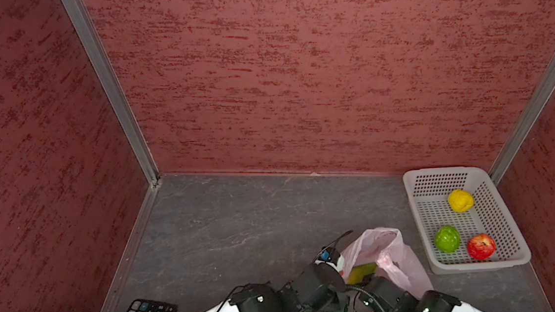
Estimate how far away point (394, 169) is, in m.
1.247
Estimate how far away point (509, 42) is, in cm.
92.1
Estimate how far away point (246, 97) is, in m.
1.027
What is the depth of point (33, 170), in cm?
72.7
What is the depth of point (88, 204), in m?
0.914
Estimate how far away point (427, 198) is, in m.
1.162
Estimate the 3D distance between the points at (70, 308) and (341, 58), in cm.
91.4
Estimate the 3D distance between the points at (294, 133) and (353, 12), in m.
0.388
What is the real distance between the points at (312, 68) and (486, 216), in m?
0.678
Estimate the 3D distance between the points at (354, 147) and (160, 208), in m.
0.662
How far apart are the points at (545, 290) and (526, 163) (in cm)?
38.5
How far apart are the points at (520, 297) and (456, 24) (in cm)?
72.7
